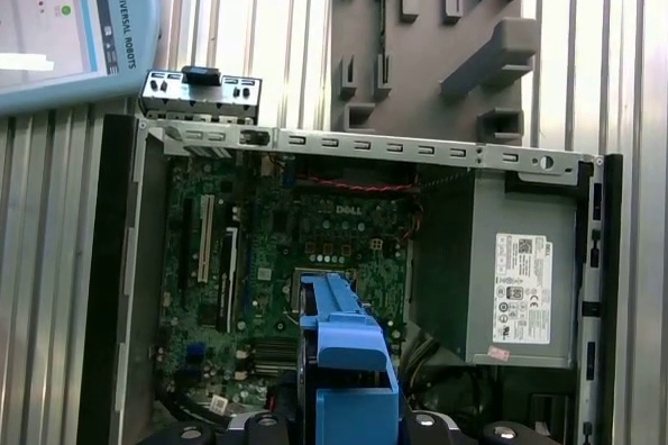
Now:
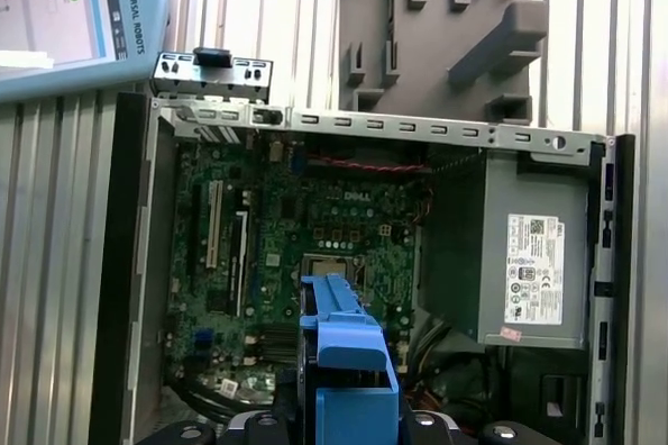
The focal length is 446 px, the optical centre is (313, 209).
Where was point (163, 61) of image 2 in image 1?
[152, 79]
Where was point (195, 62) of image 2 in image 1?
[184, 80]
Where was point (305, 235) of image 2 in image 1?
[297, 249]
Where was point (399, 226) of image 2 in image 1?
[390, 240]
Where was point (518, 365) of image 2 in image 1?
[508, 380]
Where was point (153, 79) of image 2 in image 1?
[141, 97]
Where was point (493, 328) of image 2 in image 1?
[481, 348]
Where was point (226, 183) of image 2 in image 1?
[217, 198]
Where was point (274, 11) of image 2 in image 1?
[266, 24]
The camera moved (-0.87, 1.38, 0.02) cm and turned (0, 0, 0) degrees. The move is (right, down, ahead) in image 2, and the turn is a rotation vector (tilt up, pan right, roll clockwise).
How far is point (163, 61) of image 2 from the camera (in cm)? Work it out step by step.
Same point in image 1: (152, 79)
Lens distortion: small
With the camera's turn undone = (152, 79) rotated by (0, 0, 0) degrees = (152, 79)
Parallax in y = 79 − 61 = 18 px
Pixels from centre = 79 − 209 = -130 px
Depth = (focal length × move down − pixels from centre × move ahead) ÷ parallax = (446 × 1.38 − (-130) × 0.02) ÷ 18 = (615.48 − (-2.6)) ÷ 18 = 618.08 ÷ 18 = 34.3 cm
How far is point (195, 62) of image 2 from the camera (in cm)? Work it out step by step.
Same point in image 1: (184, 80)
Lens distortion: small
With the camera's turn undone = (184, 80) rotated by (0, 0, 0) degrees = (184, 80)
Parallax in y = 80 − 62 = 18 px
Pixels from centre = 80 − 209 = -129 px
Depth = (focal length × move down − pixels from centre × move ahead) ÷ parallax = (446 × 1.38 − (-129) × 0.02) ÷ 18 = (615.48 − (-2.58)) ÷ 18 = 618.06 ÷ 18 = 34.3 cm
